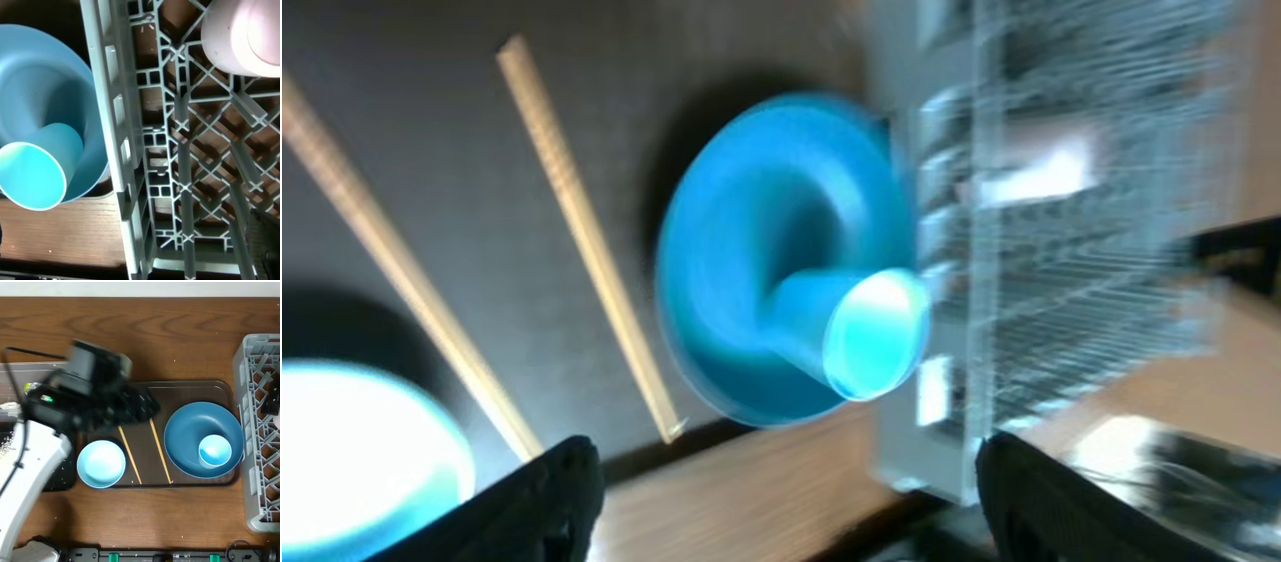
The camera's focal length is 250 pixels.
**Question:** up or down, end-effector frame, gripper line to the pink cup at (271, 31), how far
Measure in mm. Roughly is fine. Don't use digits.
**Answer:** up sixty-eight millimetres

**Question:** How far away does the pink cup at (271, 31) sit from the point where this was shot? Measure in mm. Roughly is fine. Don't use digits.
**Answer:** one hundred thirty-eight millimetres

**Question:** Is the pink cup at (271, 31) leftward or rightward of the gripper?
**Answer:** right

